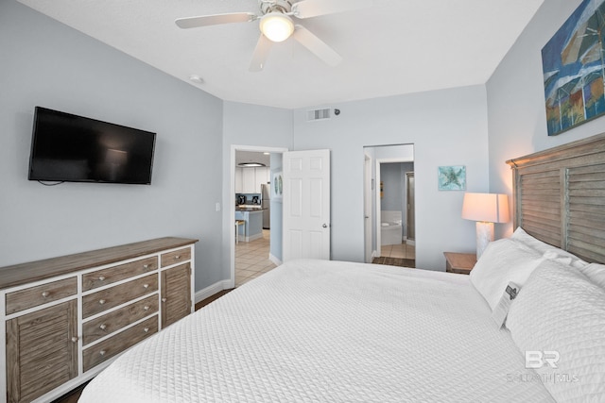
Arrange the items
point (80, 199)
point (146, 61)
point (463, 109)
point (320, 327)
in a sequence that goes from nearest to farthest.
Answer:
point (320, 327)
point (80, 199)
point (146, 61)
point (463, 109)

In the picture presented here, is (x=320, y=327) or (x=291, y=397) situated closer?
(x=291, y=397)

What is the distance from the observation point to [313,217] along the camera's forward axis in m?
3.79

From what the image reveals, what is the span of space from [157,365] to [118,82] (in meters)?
2.55

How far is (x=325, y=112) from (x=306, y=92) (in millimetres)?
553

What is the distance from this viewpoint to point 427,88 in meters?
3.27

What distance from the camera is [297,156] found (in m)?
3.86

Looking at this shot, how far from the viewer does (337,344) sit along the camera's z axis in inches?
43.4

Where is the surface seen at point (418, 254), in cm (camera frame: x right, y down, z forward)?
(154, 70, 339)

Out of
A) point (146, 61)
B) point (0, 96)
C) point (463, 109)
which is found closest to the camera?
point (0, 96)

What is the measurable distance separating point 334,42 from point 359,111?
151cm

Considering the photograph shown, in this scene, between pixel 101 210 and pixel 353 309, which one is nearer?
pixel 353 309

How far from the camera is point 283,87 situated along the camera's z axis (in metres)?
3.21

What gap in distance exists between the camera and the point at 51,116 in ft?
5.90

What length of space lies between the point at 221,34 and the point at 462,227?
3.41m

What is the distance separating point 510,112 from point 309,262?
2.30 metres

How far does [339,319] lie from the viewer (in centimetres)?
131

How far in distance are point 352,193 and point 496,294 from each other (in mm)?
2480

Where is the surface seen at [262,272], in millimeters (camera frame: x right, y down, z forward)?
(-703, 1240, 4461)

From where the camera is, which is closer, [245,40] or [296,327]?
[296,327]

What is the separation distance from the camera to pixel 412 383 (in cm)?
88

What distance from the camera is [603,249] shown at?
1165mm

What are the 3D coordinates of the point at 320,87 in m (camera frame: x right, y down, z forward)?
(0.23, -1.44, 3.22)
